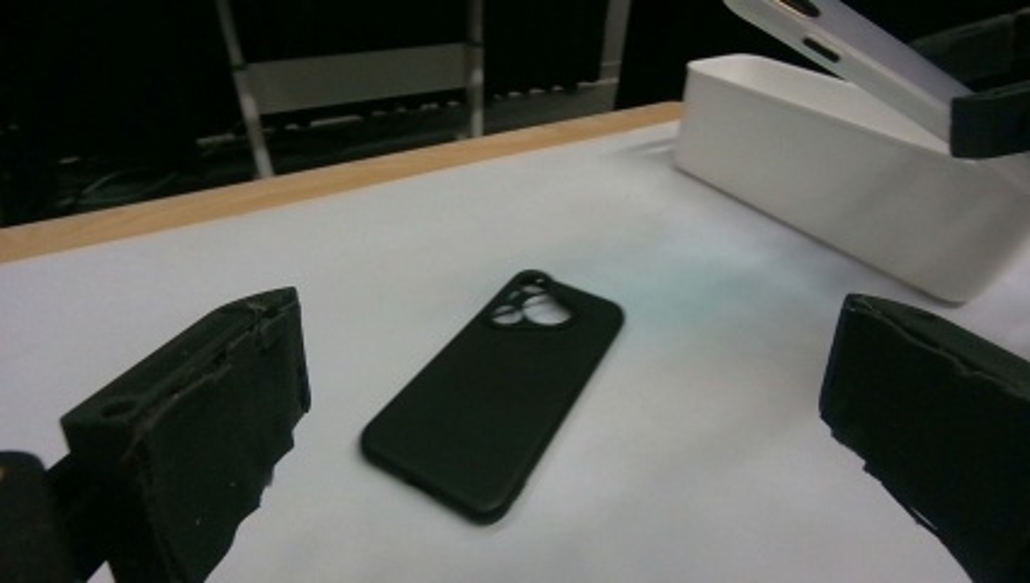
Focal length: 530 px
<question>Which half of the photo should I crop off to remove the part of the white rectangular tray located at [836, 180], left or right?
[A] left
[B] right</question>
<answer>[B]</answer>
<question>Hooking the white rectangular tray located at [836, 180] and towing it rightward across the picture would take it which way, away from the centre or toward the centre?
[A] away from the centre
[B] toward the centre</question>
<answer>[A]</answer>
